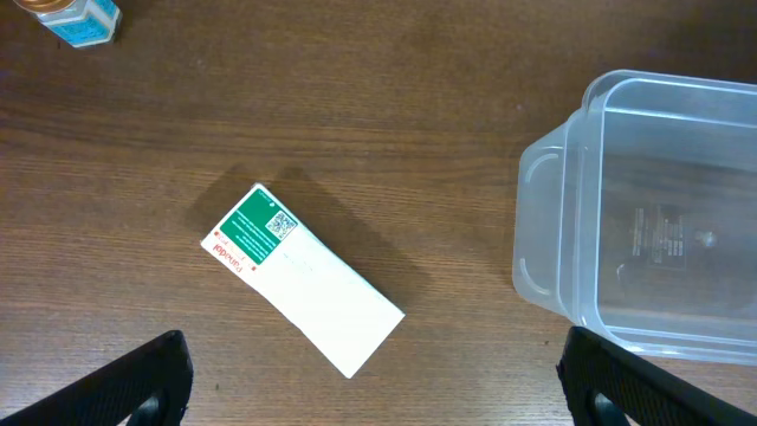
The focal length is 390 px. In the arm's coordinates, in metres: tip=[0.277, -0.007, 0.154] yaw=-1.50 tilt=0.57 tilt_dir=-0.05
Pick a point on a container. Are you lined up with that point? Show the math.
Container: at (83, 19)
Spot straight below the gripper: (360, 294)
Gap right in the picture ≈ -0.172 m
Gap up in the picture ≈ 0.166 m
Picture right, in the arm's axes = (cos(yaw), sin(yaw)) = (cos(-1.50), sin(-1.50)) = (0.071, -0.997)
Picture up, in the arm's axes = (-sin(yaw), cos(yaw)) = (0.997, 0.071)
Move = gap right · picture right + gap up · picture up = -0.172 · (0.071, -0.997) + 0.166 · (0.997, 0.071) = (0.153, 0.183) m
New position = tip + move = (0.277, -0.007) + (0.153, 0.183) = (0.430, 0.176) m
Length of the move = √(0.153² + 0.183²) = 0.239 m
Lined up (within 0.02 m)? 0.239 ≥ 0.02, so no
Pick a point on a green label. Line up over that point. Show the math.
Green label: at (258, 225)
Spot straight below the gripper: (360, 294)
Gap right in the picture ≈ -0.061 m
Gap up in the picture ≈ 0.040 m
Picture right, in the arm's axes = (cos(yaw), sin(yaw)) = (cos(-1.50), sin(-1.50)) = (0.071, -0.997)
Picture up, in the arm's axes = (-sin(yaw), cos(yaw)) = (0.997, 0.071)
Move = gap right · picture right + gap up · picture up = -0.061 · (0.071, -0.997) + 0.040 · (0.997, 0.071) = (0.036, 0.064) m
New position = tip + move = (0.277, -0.007) + (0.036, 0.064) = (0.313, 0.057) m
Length of the move = √(0.036² + 0.064²) = 0.073 m
Lined up to begin with (within 0.02 m)? 0.073 ≥ 0.02, so no
